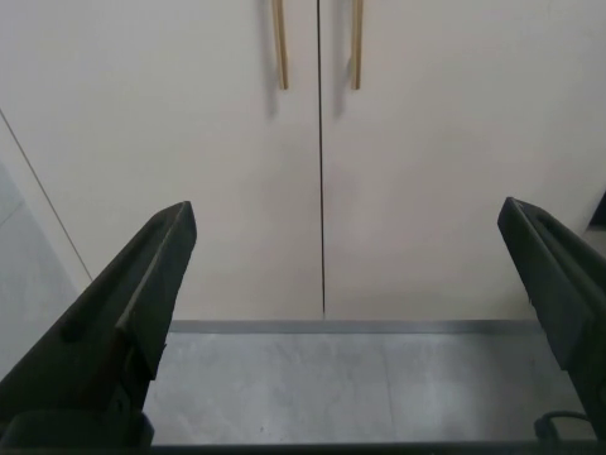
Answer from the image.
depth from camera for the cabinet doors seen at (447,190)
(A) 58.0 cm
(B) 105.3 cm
A
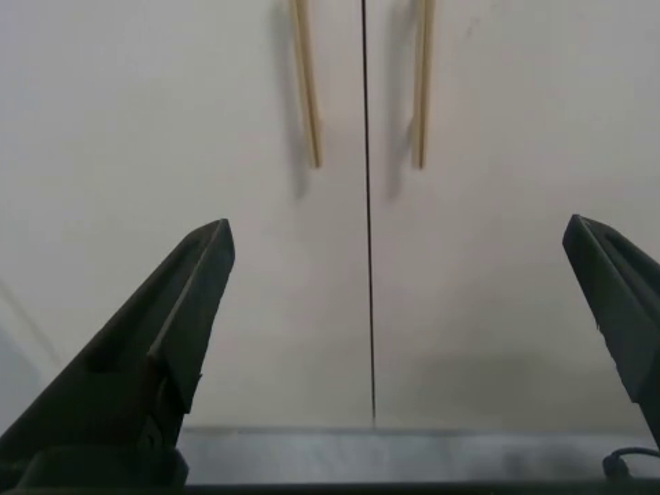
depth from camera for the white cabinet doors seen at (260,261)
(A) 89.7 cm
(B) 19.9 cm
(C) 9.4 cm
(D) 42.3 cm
D
